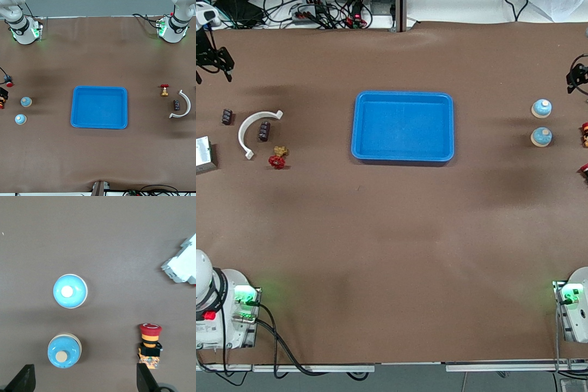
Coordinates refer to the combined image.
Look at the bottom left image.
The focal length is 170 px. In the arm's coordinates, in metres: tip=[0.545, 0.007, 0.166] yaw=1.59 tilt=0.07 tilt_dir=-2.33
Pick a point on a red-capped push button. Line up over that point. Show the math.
Red-capped push button: at (150, 345)
Spot straight below the gripper: (95, 329)
Error right in the image ≈ 0.099 m
Error up in the image ≈ -0.025 m
Image right, in the arm's axes = (cos(yaw), sin(yaw)) = (cos(1.59), sin(1.59)) = (-0.019, 1.000)
Image up, in the arm's axes = (-sin(yaw), cos(yaw)) = (-1.000, -0.019)
Move = error right × image right + error up × image up = 0.099 × (-0.019, 1.000) + (-0.025) × (-1.000, -0.019) = (0.023, 0.099) m
Target = tip + move = (0.545, 0.007) + (0.023, 0.099) = (0.568, 0.106) m
Distance to move = √(0.023² + 0.099²) = 0.102 m
Lined up before the move (within 0.02 m)? 0.102 ≥ 0.02, so no
